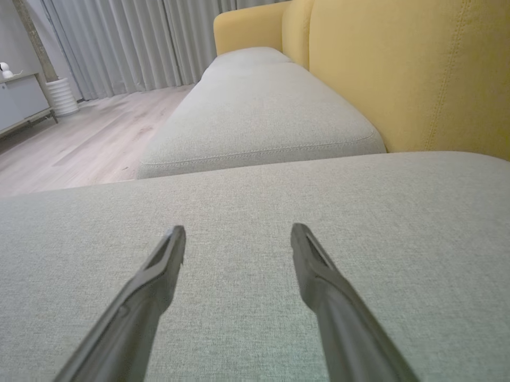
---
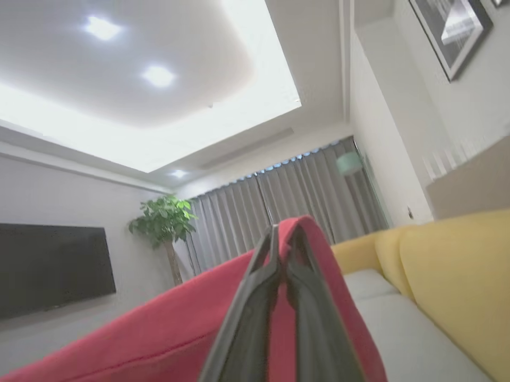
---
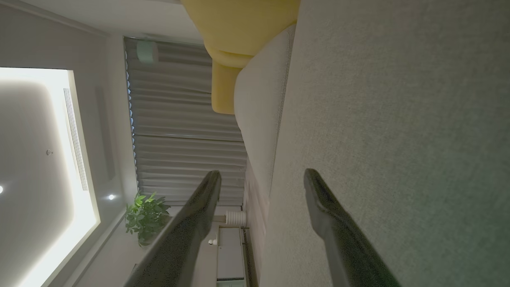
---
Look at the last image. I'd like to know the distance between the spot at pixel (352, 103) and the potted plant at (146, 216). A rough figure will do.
I'd say 142 in.
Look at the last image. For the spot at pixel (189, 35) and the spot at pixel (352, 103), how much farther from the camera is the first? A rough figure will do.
Around 101 in, I think.
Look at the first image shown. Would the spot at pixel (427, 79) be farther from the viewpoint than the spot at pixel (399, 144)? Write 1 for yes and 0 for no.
0
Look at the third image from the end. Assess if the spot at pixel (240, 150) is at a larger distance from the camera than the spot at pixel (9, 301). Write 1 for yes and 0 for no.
1
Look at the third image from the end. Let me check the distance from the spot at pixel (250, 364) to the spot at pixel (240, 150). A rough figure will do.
Straight line: 18 in.
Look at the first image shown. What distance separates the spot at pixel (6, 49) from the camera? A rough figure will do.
Looks like 93 in.
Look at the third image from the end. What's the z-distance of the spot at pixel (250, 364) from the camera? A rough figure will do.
The depth is 6 in.
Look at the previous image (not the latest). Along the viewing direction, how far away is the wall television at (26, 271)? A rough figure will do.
84 in.
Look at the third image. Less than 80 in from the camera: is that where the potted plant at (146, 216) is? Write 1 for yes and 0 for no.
0
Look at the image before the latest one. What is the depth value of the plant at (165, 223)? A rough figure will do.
The camera is 134 in from the plant at (165, 223).
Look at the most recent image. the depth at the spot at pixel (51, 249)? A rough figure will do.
Roughly 92 in.
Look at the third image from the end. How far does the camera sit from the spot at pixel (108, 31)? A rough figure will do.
123 in from the camera.
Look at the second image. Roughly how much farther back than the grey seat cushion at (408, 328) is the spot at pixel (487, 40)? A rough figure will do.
About 7 in.
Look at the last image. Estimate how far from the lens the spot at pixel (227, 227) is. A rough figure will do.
Roughly 122 in from the viewpoint.
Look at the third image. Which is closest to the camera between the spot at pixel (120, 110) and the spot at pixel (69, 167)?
The spot at pixel (69, 167) is in front.
